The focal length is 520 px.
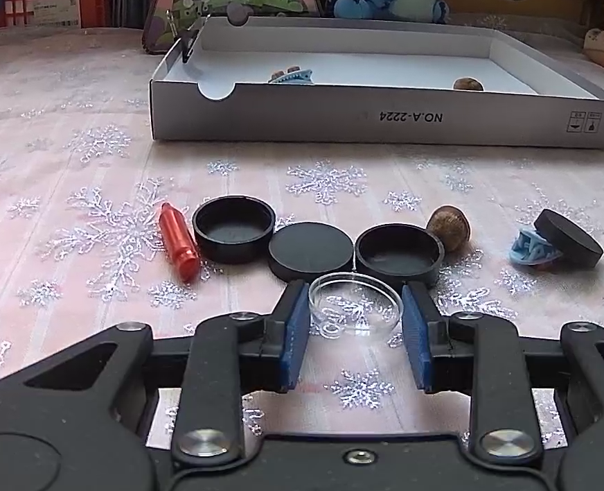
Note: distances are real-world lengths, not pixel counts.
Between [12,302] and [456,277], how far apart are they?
0.169 meters

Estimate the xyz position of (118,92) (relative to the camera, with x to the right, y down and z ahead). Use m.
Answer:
(-0.135, -0.106, 0.347)

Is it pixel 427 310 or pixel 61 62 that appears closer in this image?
pixel 427 310

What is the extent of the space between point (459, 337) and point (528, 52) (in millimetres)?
395

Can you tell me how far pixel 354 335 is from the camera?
0.561 ft

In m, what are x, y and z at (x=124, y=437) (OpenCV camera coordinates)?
(-0.024, 0.027, 0.064)

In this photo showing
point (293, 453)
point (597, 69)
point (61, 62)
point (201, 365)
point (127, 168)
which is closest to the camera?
point (293, 453)

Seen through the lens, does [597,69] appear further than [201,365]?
Yes

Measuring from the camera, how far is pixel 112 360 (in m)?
0.087

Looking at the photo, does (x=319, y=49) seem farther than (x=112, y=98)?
Yes

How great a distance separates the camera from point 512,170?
274 millimetres

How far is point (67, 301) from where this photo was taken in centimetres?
17.5

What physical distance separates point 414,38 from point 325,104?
249 mm

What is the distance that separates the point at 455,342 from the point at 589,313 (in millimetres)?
102

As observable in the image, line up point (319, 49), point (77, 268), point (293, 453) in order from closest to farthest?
point (293, 453), point (77, 268), point (319, 49)

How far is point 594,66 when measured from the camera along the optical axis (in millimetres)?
519

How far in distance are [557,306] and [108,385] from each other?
16.3cm

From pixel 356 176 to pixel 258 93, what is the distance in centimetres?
7.0

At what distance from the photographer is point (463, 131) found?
0.291 meters

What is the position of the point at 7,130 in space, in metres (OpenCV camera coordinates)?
(-0.195, -0.067, 0.293)

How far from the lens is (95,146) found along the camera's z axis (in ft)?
0.908

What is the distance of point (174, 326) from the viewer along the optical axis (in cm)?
17.1

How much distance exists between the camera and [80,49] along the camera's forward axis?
439 millimetres
